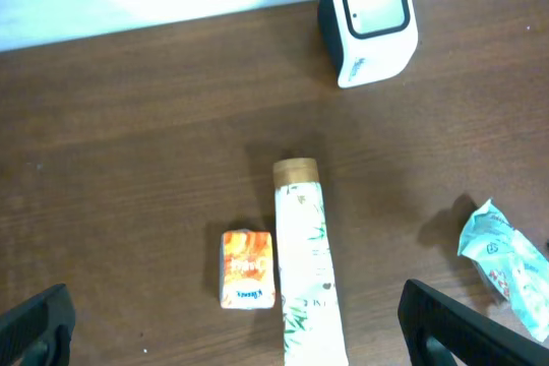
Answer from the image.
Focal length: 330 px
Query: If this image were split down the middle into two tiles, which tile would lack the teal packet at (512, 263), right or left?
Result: Left
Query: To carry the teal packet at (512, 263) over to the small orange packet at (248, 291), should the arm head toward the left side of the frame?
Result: Yes
